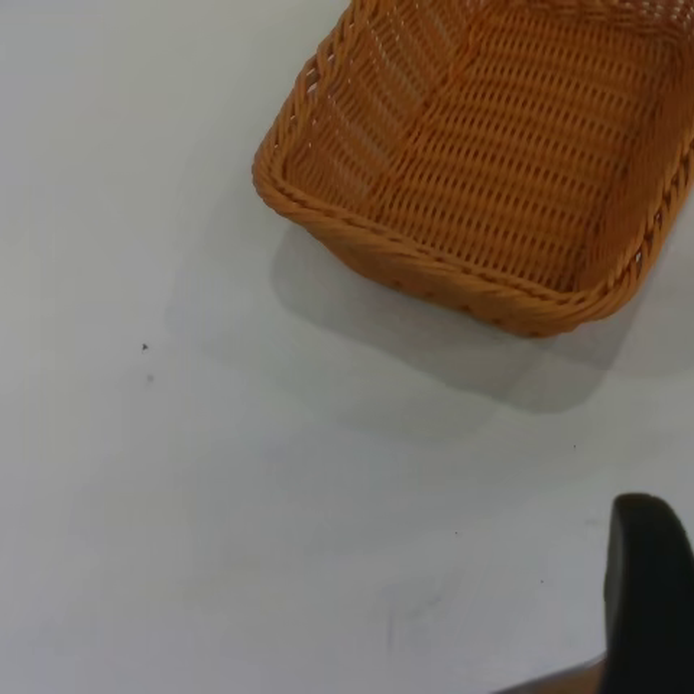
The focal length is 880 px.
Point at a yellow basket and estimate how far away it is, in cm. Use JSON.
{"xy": [511, 161], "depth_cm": 53.9}
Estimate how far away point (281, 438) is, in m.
0.477
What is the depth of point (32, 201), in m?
0.557
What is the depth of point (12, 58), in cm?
61.4
